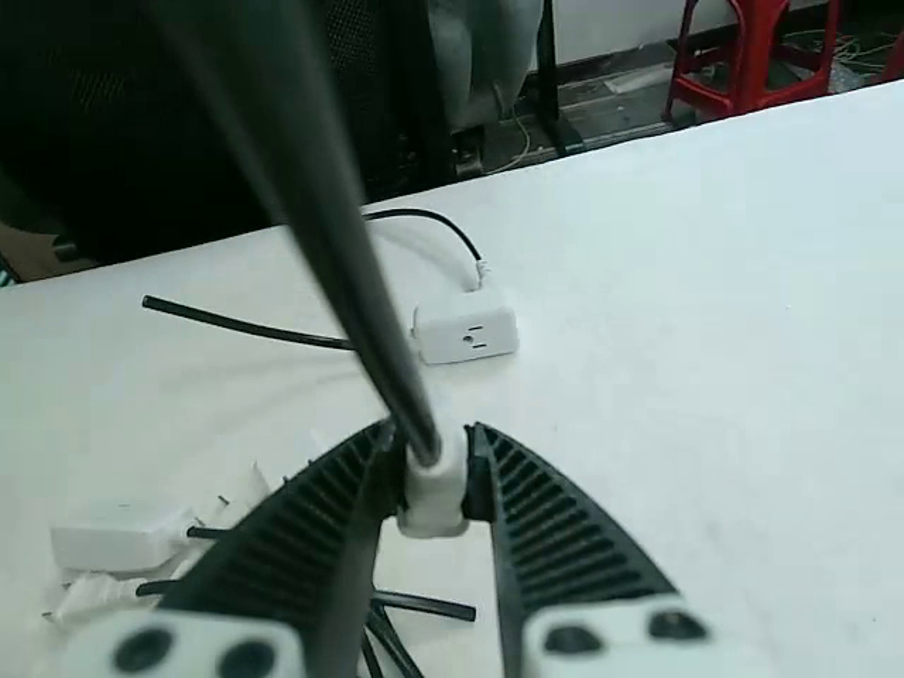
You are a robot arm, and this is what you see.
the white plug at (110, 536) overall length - 5.5 cm
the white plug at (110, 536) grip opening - 2.8 cm
